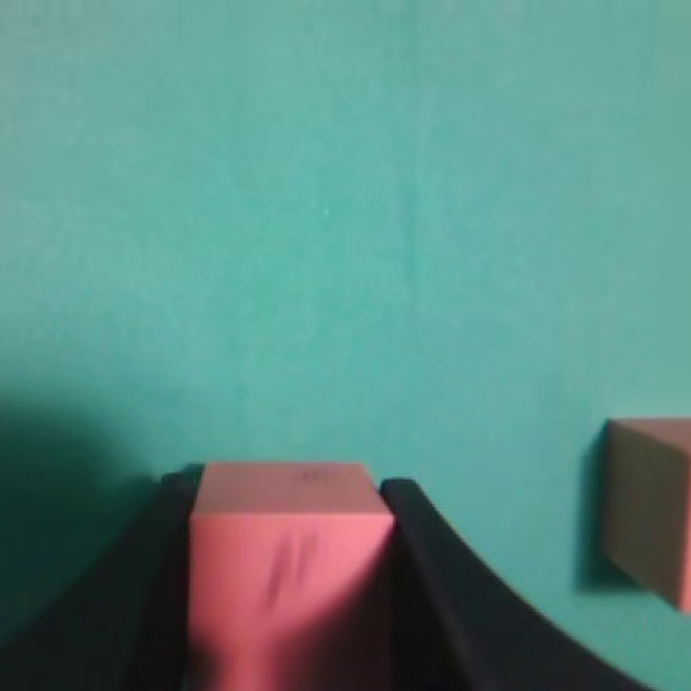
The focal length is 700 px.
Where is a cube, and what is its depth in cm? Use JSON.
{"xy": [680, 511], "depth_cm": 13.1}
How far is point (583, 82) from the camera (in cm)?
14.4
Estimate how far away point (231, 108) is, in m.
0.14
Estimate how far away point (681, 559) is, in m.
0.13
